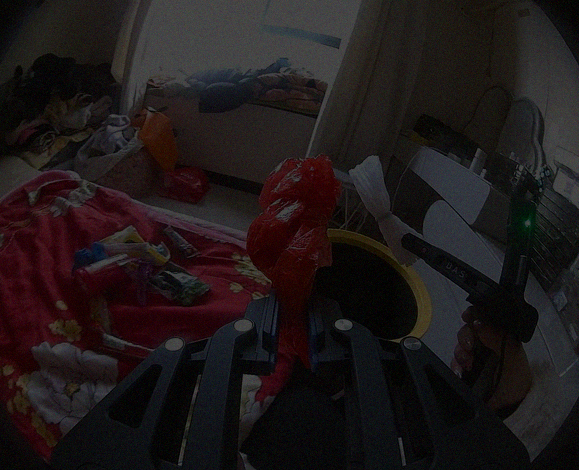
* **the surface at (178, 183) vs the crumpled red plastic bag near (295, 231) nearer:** crumpled red plastic bag near (295, 231)
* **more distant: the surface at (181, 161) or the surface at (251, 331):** surface at (181, 161)
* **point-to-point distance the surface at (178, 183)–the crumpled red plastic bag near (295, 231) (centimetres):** 142
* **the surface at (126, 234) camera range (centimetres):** 27
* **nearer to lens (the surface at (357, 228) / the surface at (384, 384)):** surface at (384, 384)
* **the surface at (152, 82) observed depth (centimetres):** 122
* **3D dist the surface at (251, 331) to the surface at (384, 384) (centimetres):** 5
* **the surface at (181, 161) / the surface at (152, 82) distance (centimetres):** 74
